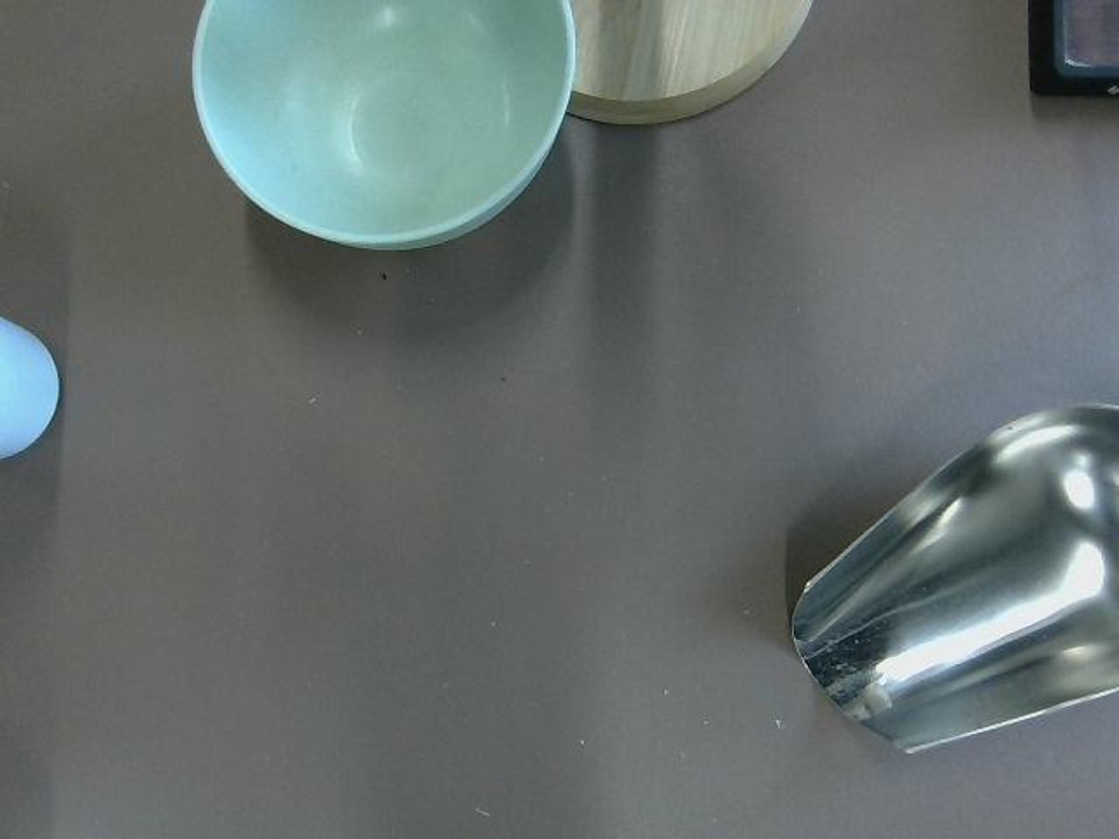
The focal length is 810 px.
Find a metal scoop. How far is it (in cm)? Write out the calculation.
Pixel: (978, 577)
Edge pixels: (939, 471), (1016, 723)
Size in the image = √((1016 − 939)² + (723 − 471)²) = 264 px
Real size ≈ 9.8 cm
Distance from the camera = focal length × real size / size in the image = 810 × 9.8 / 264 = 30.1 cm
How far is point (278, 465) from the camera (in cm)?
33.1
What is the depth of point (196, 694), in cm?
32.4
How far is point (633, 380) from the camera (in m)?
0.327
